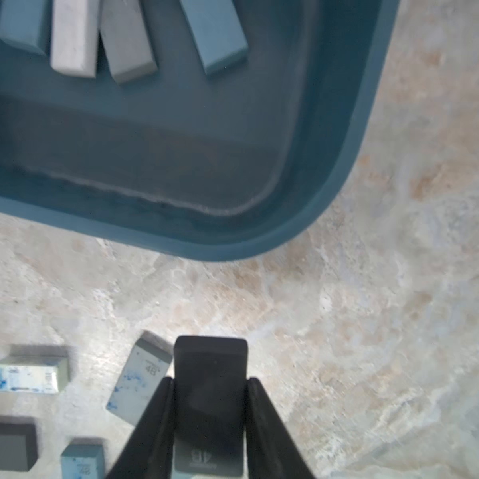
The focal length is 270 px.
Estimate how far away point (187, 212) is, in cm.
15.5
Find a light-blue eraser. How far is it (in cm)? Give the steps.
Position in the image: (82, 461)
Opposite edges: (60, 461), (104, 461)
Apparent span = 104 - 60 = 44 px
Physical span ≈ 2.7 cm
Distance from the camera = focal length × physical span / apparent span = 270 × 2.7 / 44 = 16.6 cm
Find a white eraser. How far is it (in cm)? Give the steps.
Position in the image: (71, 50)
Opposite edges: (51, 36), (98, 39)
Apparent span = √((98 - 51)² + (39 - 36)²) = 47 px
Physical span ≈ 2.6 cm
Distance from the camera = focal length × physical span / apparent span = 270 × 2.6 / 47 = 14.9 cm
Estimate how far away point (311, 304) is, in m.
0.160
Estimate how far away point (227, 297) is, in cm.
16.4
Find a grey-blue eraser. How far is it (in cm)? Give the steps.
Position in the image: (212, 15)
Opposite edges: (193, 37), (239, 21)
Apparent span = √((239 - 193)² + (37 - 21)²) = 49 px
Physical span ≈ 2.5 cm
Distance from the camera = focal length × physical span / apparent span = 270 × 2.5 / 49 = 13.8 cm
